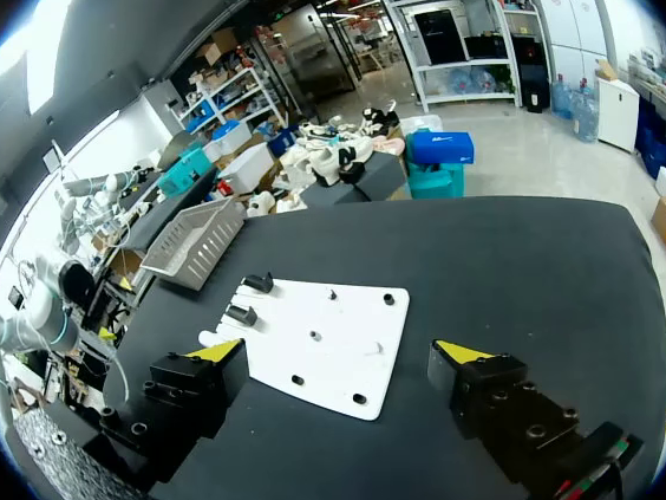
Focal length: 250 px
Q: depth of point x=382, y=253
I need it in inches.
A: 14.0 in
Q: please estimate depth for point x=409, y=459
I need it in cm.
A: 16.6 cm
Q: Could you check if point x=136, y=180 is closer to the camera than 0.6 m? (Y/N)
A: N
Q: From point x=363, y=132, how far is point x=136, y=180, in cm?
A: 136.9 cm
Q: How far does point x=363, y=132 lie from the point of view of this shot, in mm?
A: 1216 mm
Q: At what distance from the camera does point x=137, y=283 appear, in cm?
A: 246.5 cm
